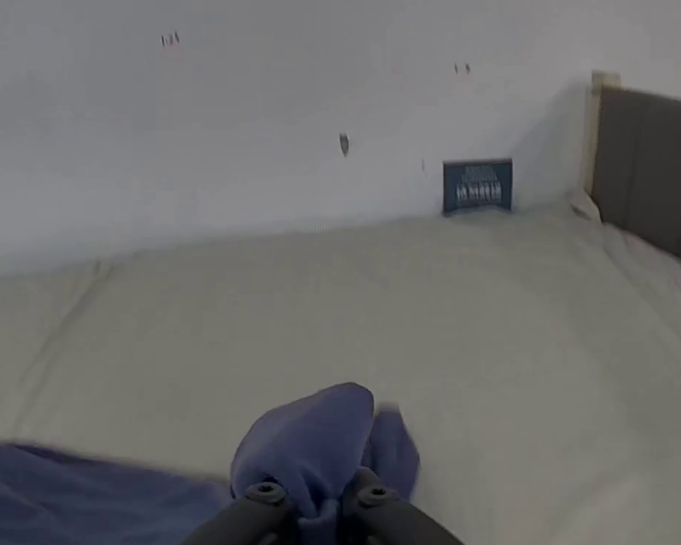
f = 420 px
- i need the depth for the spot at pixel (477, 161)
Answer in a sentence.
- The spot at pixel (477, 161) lies at roughly 93.0 cm from the camera.
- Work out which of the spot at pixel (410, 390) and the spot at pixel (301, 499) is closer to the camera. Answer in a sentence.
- Of the spot at pixel (410, 390) and the spot at pixel (301, 499), the shallower in depth is the spot at pixel (301, 499).
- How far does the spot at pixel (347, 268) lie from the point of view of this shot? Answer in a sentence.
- The spot at pixel (347, 268) appears at a camera distance of 72.2 cm.
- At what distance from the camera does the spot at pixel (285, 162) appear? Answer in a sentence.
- From the viewpoint of this photo, the spot at pixel (285, 162) is 89.2 cm away.
